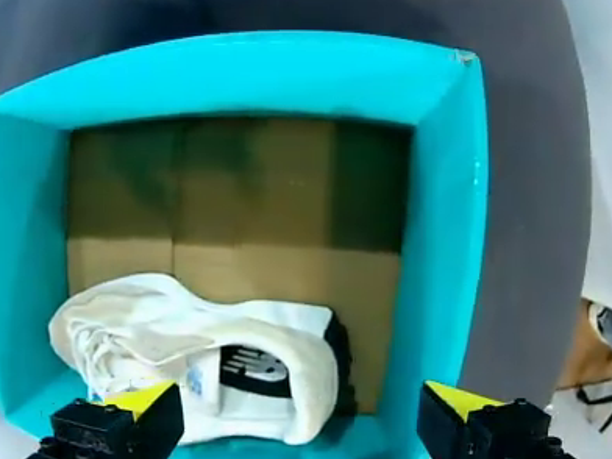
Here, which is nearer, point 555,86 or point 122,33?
point 555,86

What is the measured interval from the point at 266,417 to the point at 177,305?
0.117 m

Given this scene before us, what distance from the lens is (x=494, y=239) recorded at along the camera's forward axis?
285mm

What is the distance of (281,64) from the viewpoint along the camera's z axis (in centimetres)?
18.2

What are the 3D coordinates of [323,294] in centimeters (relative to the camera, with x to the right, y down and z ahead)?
(1.6, 5.7, 29.0)

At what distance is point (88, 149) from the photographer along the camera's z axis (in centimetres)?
29.6

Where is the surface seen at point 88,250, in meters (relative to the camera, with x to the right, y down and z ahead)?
(-0.234, 0.017, 0.300)

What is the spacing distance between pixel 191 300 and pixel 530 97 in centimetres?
40.2

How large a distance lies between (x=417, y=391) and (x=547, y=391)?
0.838ft

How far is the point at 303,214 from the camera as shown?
28.8cm

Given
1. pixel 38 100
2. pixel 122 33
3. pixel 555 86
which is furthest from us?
pixel 122 33

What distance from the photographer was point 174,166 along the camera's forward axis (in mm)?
293

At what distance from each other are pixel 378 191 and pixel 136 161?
0.767ft

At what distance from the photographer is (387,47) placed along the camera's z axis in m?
0.150

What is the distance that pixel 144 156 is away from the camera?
294 millimetres

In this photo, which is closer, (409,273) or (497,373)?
(409,273)

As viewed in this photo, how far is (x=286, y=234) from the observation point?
29.0 cm

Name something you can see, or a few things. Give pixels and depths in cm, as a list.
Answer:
- cardboard floor (259, 200): 29.0 cm
